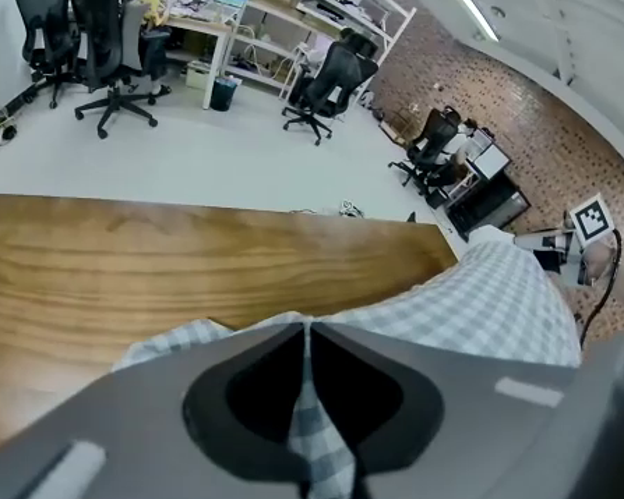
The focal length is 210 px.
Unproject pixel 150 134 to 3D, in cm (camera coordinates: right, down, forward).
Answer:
(-108.8, -73.8, 106.7)

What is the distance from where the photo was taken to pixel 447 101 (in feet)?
8.750

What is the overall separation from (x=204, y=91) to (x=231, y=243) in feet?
7.262

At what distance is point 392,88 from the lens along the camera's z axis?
3484mm

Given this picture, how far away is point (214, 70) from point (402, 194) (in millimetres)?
2256

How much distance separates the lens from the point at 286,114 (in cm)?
202.9

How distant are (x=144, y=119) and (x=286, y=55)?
1.725m

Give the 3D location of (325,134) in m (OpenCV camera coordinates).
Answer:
(0.169, -1.307, 2.195)

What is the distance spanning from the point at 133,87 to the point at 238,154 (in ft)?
3.629

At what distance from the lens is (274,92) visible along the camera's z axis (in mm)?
2235

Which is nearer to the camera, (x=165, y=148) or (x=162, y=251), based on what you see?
(x=162, y=251)

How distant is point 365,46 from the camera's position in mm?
1234

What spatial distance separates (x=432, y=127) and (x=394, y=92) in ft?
7.650

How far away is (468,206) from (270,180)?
2624mm

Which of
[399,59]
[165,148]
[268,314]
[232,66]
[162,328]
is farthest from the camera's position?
[399,59]

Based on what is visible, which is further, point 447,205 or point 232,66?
point 447,205

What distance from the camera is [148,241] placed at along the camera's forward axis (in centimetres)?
20.7

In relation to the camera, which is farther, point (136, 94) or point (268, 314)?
point (136, 94)

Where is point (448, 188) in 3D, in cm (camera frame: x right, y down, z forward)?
(190.9, -79.0, 259.0)

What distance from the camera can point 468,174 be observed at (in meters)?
2.296

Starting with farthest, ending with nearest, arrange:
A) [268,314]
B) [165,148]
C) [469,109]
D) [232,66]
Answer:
[469,109] → [232,66] → [165,148] → [268,314]

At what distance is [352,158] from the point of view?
2182 millimetres

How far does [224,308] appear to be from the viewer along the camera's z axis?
8.64 inches
